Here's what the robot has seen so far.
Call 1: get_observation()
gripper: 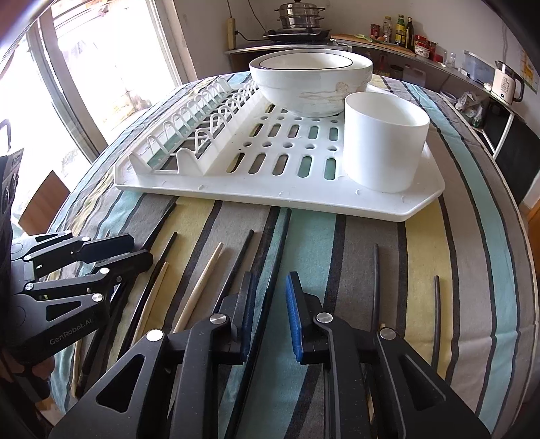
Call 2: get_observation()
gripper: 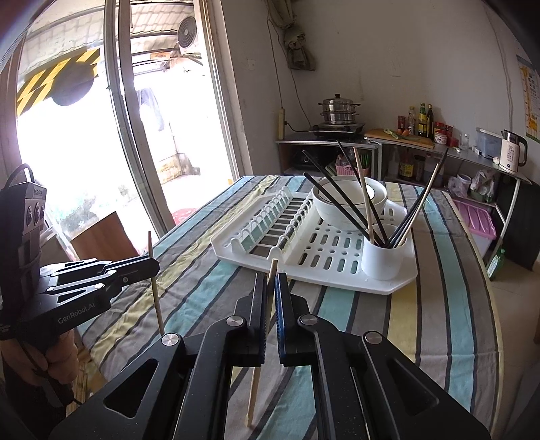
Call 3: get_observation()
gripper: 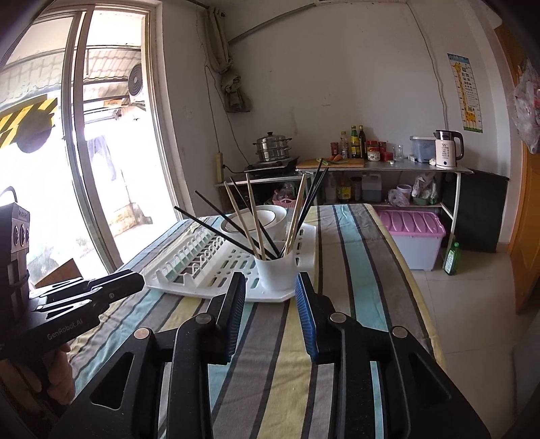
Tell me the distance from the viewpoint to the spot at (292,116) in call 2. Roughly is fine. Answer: 149 cm
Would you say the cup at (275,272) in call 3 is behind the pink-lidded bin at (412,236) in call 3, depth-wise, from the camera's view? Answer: no
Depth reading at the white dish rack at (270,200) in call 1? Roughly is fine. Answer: 15 cm
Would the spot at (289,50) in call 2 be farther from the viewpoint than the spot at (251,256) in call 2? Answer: yes
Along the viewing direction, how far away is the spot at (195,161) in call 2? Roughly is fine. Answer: 304 cm
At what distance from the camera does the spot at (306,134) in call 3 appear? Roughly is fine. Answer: 158 cm
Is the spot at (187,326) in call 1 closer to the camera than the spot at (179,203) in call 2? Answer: yes
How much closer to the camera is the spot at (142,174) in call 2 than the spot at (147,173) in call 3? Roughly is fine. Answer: 171 cm
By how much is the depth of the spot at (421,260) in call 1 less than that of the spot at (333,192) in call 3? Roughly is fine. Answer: 143 cm
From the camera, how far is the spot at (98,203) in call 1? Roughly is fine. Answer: 22 cm
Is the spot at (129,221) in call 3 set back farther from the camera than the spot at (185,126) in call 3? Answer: yes
